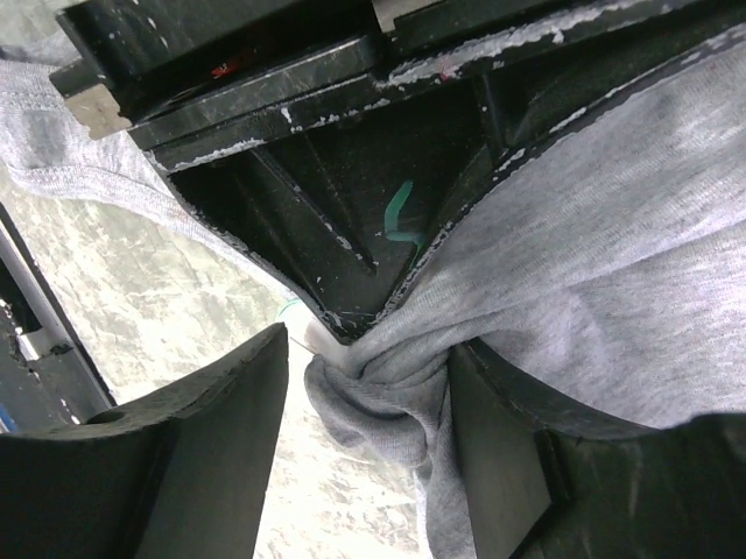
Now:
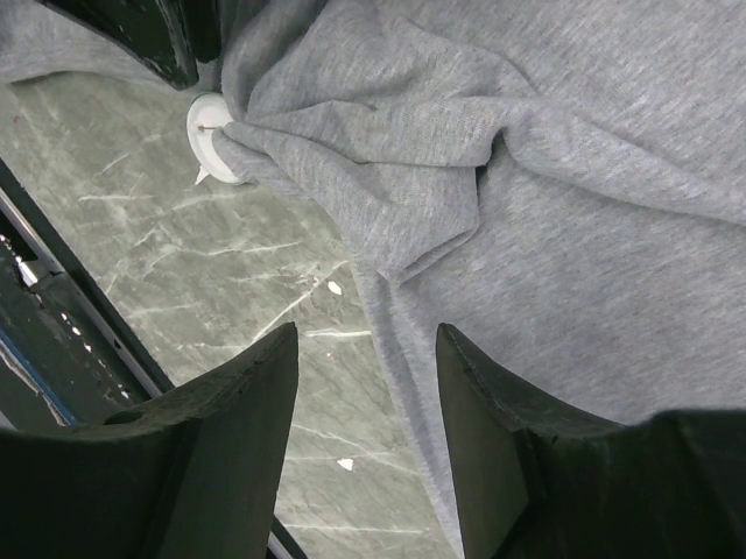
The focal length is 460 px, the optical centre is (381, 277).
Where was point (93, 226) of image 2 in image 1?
[118, 339]
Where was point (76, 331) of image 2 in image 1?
[75, 420]
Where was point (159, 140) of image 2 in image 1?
[222, 297]
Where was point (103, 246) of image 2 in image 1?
[125, 362]
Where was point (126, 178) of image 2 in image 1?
[169, 314]
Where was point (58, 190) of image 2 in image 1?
[81, 287]
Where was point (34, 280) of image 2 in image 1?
[34, 356]
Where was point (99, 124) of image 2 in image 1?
[148, 246]
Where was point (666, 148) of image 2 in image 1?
out of view
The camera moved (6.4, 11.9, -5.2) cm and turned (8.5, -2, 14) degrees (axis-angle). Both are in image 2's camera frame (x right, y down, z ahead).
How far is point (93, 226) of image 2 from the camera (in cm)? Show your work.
Same point in image 1: (118, 339)
Lens distortion: small
With the camera's turn undone = (118, 339) rotated by (-8.5, 2, -14) degrees = (160, 470)
Parallax in y = 470 - 226 = 244 px
Pixels from centre = 470 - 277 = 193 px
Depth = (focal length × move down - pixels from centre × move ahead) / parallax = (460 × 11.9 - 193 × (-5.2)) / 244 = (5474 - (-1003.6)) / 244 = 6477.6 / 244 = 26.5 cm
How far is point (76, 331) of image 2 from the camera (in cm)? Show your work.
Same point in image 1: (75, 420)
Lens distortion: small
With the camera's turn undone = (75, 420) rotated by (-8.5, 2, -14) degrees = (131, 568)
Parallax in y = 568 - 331 = 237 px
Pixels from centre = 568 - 277 = 291 px
Depth = (focal length × move down - pixels from centre × move ahead) / parallax = (460 × 11.9 - 291 × (-5.2)) / 237 = (5474 - (-1513.2)) / 237 = 6987.2 / 237 = 29.5 cm
